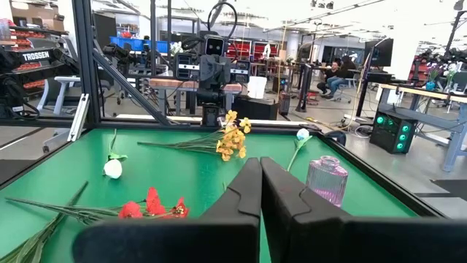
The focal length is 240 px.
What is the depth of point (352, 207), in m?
0.42
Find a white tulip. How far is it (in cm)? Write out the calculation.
Pixel: (112, 167)
Endpoints: (113, 159), (113, 177)
Span in pixels = 177 − 159 = 18 px
Physical span ≈ 3.5 cm
Depth = focal length × physical span / span in pixels = 240 × 3.5 / 18 = 46.7 cm
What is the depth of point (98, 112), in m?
0.72
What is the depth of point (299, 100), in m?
5.01
